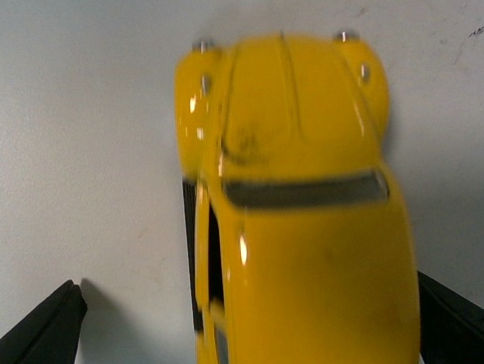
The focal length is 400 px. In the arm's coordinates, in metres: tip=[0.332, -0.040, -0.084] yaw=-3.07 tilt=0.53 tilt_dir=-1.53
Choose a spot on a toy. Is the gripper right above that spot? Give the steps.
Toy: at (298, 244)
Spot straight below the gripper: (220, 288)
Gap right in the image ≈ 0.009 m
Gap up in the image ≈ 0.014 m
Image right, in the arm's axes = (cos(yaw), sin(yaw)) = (cos(-3.07), sin(-3.07)) = (-0.997, -0.072)
Image up, in the arm's axes = (-sin(yaw), cos(yaw)) = (0.072, -0.997)
Move = gap right × image right + gap up × image up = 0.009 × (-0.997, -0.072) + 0.014 × (0.072, -0.997) = (-0.008, -0.015) m
Target = tip + move = (0.332, -0.040) + (-0.008, -0.015) = (0.324, -0.055) m
Length of the move = √((-0.008)² + (-0.015)²) = 0.017 m
Lined up (within 0.02 m)? 0.017 < 0.02, so yes
